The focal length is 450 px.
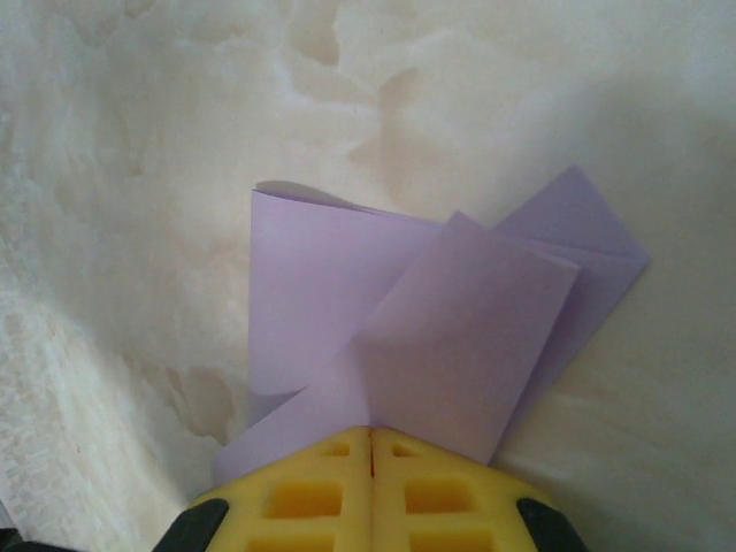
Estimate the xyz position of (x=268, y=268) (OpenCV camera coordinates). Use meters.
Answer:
(-0.023, -0.003, 0.106)

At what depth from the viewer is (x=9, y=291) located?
28.1 centimetres

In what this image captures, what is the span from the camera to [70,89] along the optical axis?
16.4cm

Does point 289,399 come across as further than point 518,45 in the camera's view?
Yes

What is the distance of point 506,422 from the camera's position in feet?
0.240

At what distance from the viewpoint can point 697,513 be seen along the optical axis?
0.192ft

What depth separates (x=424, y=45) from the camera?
7.2 cm

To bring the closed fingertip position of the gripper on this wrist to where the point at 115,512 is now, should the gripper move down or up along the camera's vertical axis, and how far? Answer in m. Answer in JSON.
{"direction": "down", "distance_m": 0.079}

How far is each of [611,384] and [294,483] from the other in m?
0.049

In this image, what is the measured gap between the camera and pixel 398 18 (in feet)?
0.242

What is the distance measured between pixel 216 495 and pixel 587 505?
0.182 ft

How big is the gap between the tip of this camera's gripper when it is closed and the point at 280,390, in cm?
3.1

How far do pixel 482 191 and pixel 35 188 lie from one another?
0.747 feet

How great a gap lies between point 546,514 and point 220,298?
3.72 inches

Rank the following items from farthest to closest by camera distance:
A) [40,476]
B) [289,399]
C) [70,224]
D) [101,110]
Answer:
[40,476], [70,224], [101,110], [289,399]

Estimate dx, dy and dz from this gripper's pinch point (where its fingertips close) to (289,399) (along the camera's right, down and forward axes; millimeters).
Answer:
(-20, -6, 17)

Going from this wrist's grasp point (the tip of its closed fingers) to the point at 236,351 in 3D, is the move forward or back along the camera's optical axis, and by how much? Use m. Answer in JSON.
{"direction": "forward", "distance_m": 0.030}

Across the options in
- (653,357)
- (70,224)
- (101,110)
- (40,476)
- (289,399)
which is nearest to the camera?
(653,357)

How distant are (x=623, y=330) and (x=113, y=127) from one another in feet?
0.516

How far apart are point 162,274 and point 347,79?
0.093 meters

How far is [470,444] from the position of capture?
3.07 inches

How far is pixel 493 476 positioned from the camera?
0.070 meters

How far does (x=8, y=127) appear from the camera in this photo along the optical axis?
0.725 feet

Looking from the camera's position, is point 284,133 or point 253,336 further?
point 253,336

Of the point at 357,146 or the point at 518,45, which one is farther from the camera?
the point at 357,146

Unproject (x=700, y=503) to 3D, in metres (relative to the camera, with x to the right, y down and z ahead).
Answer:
(0.043, 0.029, 0.058)

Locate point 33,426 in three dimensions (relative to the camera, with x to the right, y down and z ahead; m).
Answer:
(-0.228, 0.099, 0.306)
